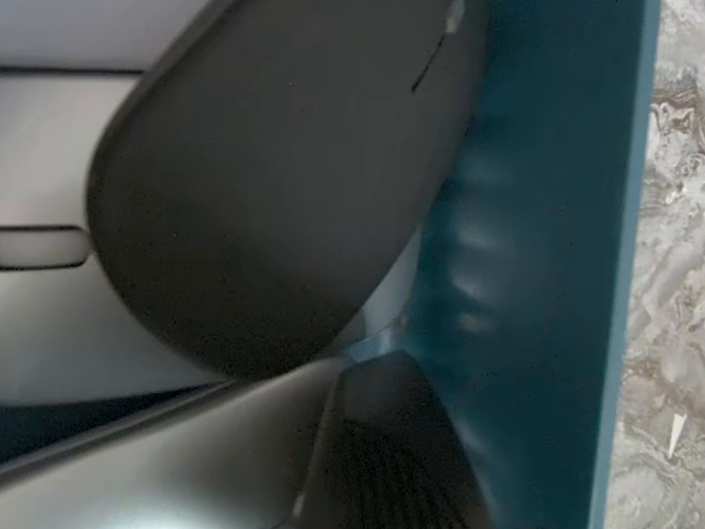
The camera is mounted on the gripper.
Looking through the camera, the dark grey mouse @ (289, 121) is about 92 mm away.
The distance from the camera to point (446, 5) is 109 mm.
When point (329, 128) and point (616, 42) are compared by distance to the camera, the closer is point (329, 128).
Seen from the camera, point (278, 433) lies at a depth of 138 mm.
The camera is separated from point (379, 335) by 173 mm.
Point (58, 144) and the dark grey mouse @ (289, 121) are 44 mm apart.
Judging by eye, point (525, 5) is 135 mm from the camera.
Along the camera's viewing axis, point (58, 144) is 108 mm out.
